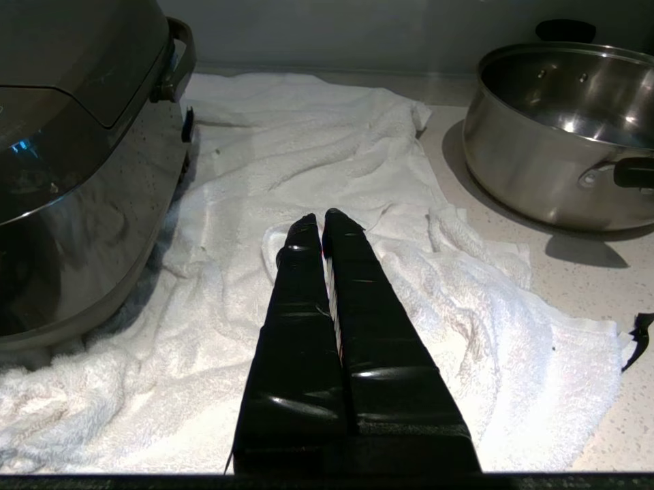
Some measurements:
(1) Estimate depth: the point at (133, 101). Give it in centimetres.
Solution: about 28.6 centimetres
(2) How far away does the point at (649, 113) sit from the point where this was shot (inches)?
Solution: about 20.5 inches
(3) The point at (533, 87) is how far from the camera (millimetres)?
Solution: about 547 millimetres
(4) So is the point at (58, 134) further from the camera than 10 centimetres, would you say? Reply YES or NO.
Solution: YES
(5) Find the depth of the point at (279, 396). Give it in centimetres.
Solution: about 7.1 centimetres
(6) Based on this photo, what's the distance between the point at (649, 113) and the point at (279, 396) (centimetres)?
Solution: about 60.5 centimetres
